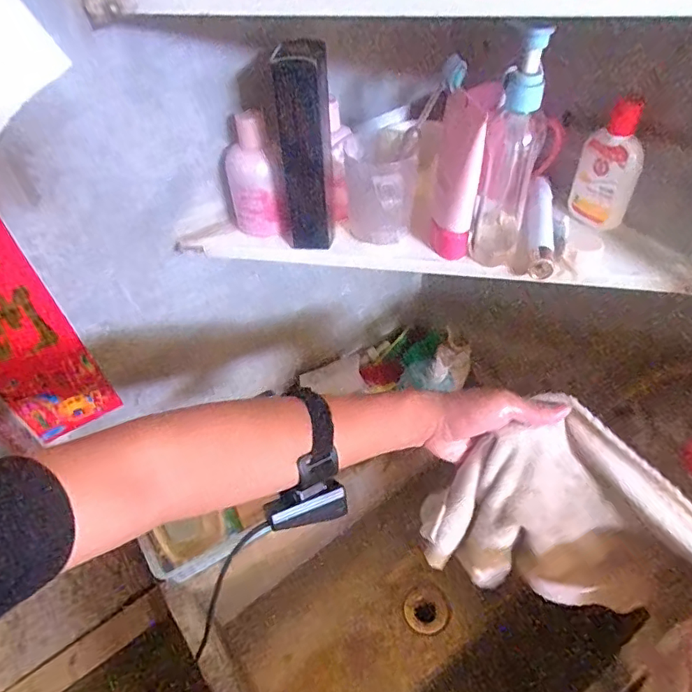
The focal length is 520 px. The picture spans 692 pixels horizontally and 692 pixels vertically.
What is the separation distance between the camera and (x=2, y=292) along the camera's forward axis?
0.484 metres

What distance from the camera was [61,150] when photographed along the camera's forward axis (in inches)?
17.47

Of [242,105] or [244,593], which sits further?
[244,593]

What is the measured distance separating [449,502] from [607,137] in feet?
1.229

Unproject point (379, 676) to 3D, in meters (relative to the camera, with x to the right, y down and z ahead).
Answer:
(0.052, 0.512, 0.806)

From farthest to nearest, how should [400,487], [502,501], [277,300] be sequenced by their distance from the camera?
[400,487] → [277,300] → [502,501]

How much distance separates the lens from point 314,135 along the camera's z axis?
1.564ft

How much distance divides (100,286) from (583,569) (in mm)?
566

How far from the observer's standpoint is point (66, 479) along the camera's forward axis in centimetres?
31.9

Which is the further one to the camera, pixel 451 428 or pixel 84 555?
pixel 451 428

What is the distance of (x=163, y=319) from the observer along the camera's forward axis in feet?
2.054

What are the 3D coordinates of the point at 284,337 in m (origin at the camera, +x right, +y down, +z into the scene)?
(-0.094, -0.012, 0.788)

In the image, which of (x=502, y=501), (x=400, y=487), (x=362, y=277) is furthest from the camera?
(x=400, y=487)

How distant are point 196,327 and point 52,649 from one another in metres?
1.072

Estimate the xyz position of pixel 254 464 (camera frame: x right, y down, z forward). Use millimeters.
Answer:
(-70, 90, 398)

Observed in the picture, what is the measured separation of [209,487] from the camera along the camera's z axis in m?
0.383

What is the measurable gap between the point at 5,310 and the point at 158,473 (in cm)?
27.2

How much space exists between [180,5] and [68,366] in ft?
1.281

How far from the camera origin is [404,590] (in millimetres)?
873

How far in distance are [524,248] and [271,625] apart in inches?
28.26

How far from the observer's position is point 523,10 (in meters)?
0.341

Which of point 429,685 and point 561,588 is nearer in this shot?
point 561,588

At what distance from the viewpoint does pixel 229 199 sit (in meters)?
0.569
